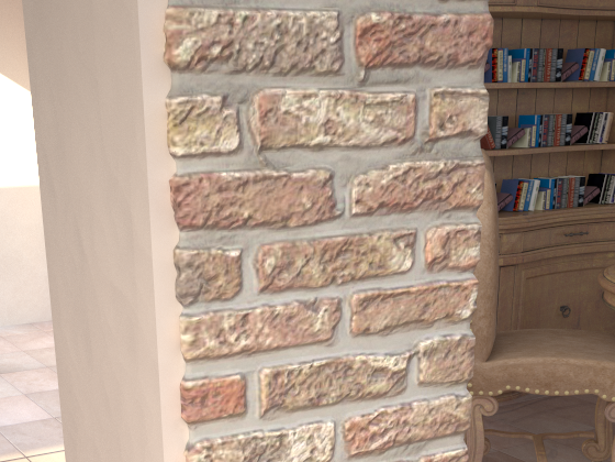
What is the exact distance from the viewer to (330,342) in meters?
1.23

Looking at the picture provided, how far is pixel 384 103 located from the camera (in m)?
1.23

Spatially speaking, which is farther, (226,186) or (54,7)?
(54,7)

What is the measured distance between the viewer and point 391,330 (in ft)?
4.17

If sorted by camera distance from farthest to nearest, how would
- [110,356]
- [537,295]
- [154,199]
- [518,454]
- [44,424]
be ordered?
[537,295] > [44,424] > [518,454] > [110,356] > [154,199]

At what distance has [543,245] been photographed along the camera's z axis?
16.4 ft

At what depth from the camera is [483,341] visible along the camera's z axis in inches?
139

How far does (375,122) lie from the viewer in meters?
1.22

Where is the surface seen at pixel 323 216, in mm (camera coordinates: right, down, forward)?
(18, -15, 1196)

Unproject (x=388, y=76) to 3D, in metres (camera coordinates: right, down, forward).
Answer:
(0.09, -0.17, 1.23)

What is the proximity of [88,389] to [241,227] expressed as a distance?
0.36 metres

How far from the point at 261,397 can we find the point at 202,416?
80 mm

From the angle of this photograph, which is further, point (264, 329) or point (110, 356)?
point (110, 356)

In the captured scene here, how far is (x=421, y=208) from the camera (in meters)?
1.28

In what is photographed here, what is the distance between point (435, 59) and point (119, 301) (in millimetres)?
465

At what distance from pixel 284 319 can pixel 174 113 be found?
26 cm

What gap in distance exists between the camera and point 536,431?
4427 millimetres

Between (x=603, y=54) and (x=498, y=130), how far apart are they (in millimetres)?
701

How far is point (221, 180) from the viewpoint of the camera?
3.68 feet

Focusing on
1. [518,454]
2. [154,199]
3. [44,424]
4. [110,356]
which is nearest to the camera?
[154,199]

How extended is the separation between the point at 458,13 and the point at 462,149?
0.15 m

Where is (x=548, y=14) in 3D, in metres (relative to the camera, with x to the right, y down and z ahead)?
(1.07, -0.93, 4.92)
